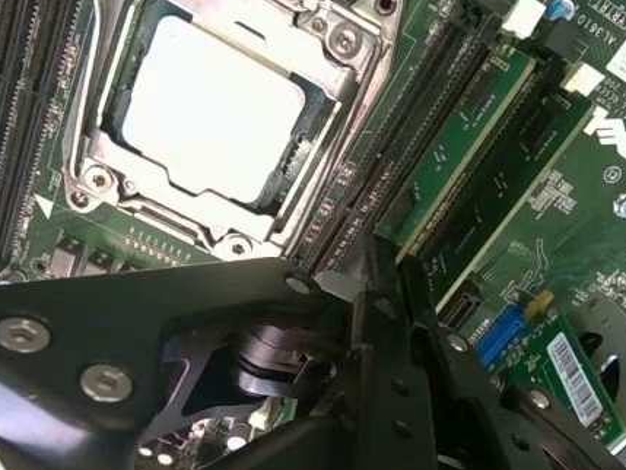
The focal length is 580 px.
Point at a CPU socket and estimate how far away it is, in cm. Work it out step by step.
Position in the image: (235, 83)
Edges: (85, 73), (356, 132)
Apparent size = √((356 − 85)² + (132 − 73)²) = 277 px
Physical size ≈ 7.7 cm
Distance from the camera = focal length × physical size ÷ apparent size = 580 × 7.7 ÷ 277 = 16.1 cm
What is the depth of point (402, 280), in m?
0.151
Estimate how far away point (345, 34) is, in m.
0.151
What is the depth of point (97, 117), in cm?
16.4
